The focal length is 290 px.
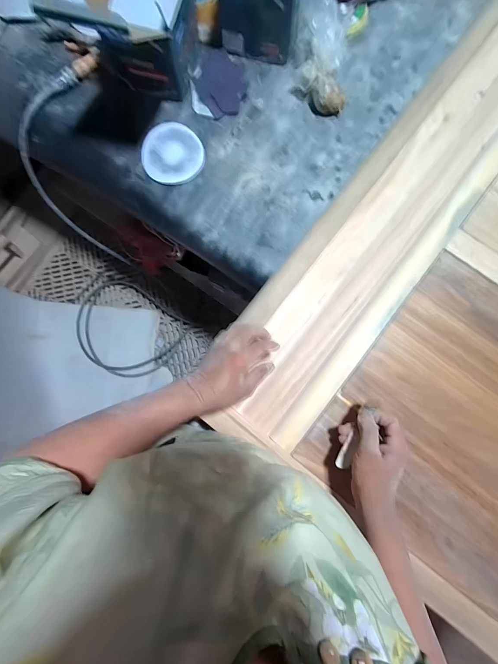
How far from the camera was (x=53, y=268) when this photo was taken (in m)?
1.246

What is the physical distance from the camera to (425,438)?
434 millimetres

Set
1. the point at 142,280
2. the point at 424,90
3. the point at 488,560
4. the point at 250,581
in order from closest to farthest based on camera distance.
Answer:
the point at 250,581
the point at 488,560
the point at 424,90
the point at 142,280

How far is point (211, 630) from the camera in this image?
0.135m

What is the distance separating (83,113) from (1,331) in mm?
832

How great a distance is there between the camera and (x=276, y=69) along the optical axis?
1.824ft

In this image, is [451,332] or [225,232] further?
[225,232]

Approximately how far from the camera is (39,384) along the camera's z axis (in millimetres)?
1081

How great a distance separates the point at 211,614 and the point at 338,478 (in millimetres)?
339

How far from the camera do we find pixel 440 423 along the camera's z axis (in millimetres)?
433

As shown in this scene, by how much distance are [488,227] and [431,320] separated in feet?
0.603

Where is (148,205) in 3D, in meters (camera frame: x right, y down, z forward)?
(-0.198, -0.249, 0.565)

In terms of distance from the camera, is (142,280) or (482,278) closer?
(482,278)

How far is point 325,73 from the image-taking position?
511 mm

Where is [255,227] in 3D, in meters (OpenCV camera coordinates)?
(0.012, -0.190, 0.521)

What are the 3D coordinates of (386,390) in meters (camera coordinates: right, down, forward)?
(0.211, 0.090, 0.440)

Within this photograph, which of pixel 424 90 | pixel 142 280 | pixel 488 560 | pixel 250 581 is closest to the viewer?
pixel 250 581

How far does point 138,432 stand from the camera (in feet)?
0.991

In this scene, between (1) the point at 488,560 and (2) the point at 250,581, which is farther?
(1) the point at 488,560

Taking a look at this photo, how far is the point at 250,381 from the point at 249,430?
0.380 ft

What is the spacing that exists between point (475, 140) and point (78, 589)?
0.754 m

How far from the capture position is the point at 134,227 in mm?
1006

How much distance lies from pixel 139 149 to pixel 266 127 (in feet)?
0.803
